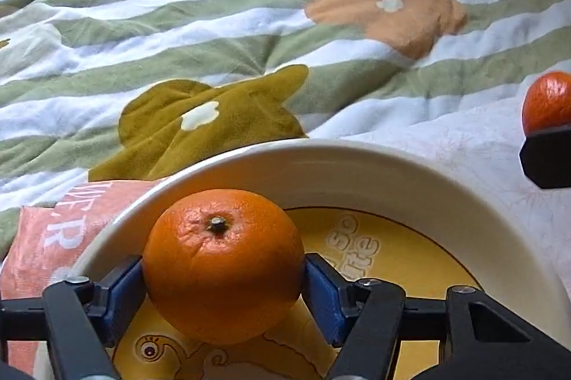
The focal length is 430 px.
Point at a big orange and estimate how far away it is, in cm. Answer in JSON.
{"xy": [222, 264], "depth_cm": 12.3}
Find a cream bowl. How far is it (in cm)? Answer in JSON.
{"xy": [434, 169], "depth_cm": 16.5}
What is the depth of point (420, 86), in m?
0.536
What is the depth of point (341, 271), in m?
0.172
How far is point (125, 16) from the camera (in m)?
0.709
